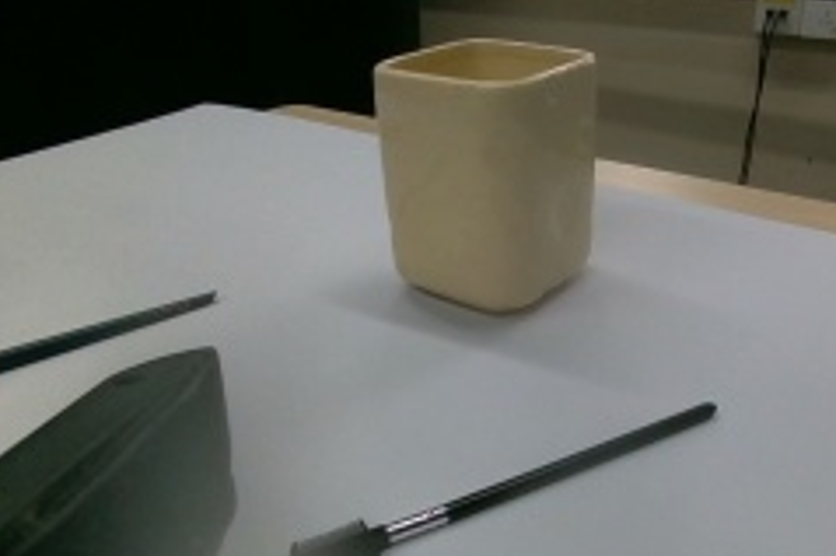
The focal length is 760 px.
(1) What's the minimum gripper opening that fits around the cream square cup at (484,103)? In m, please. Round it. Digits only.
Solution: 0.10
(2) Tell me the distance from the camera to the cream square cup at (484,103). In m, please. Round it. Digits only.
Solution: 0.30
